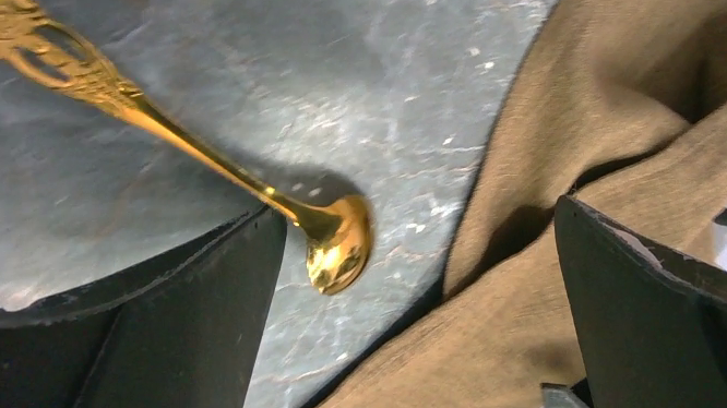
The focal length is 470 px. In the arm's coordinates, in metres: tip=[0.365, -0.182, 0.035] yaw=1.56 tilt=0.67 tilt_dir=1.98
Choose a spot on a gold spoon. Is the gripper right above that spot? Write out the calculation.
Gold spoon: at (1, 26)
Going straight down, the gripper lands at: (372, 167)
Error right in the image ≈ -0.077 m
Error up in the image ≈ 0.069 m
Image right, in the arm's axes = (cos(yaw), sin(yaw)) = (cos(1.56), sin(1.56)) = (0.011, 1.000)
Image up, in the arm's axes = (-sin(yaw), cos(yaw)) = (-1.000, 0.011)
Move = error right × image right + error up × image up = -0.077 × (0.011, 1.000) + 0.069 × (-1.000, 0.011) = (-0.070, -0.076) m
New position = tip + move = (0.365, -0.182) + (-0.070, -0.076) = (0.295, -0.258) m
Length of the move = √((-0.070)² + (-0.076)²) = 0.103 m
Lined up (within 0.02 m)? 0.103 ≥ 0.02, so no
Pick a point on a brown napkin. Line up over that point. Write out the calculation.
Brown napkin: at (631, 119)
Going straight down, the gripper lands at: (372, 167)
Error right in the image ≈ 0.106 m
Error up in the image ≈ -0.004 m
Image right, in the arm's axes = (cos(yaw), sin(yaw)) = (cos(1.56), sin(1.56)) = (0.011, 1.000)
Image up, in the arm's axes = (-sin(yaw), cos(yaw)) = (-1.000, 0.011)
Move = error right × image right + error up × image up = 0.106 × (0.011, 1.000) + (-0.004) × (-1.000, 0.011) = (0.005, 0.106) m
New position = tip + move = (0.365, -0.182) + (0.005, 0.106) = (0.370, -0.076) m
Length of the move = √(0.005² + 0.106²) = 0.106 m
Lined up before the move (within 0.02 m)? 0.106 ≥ 0.02, so no
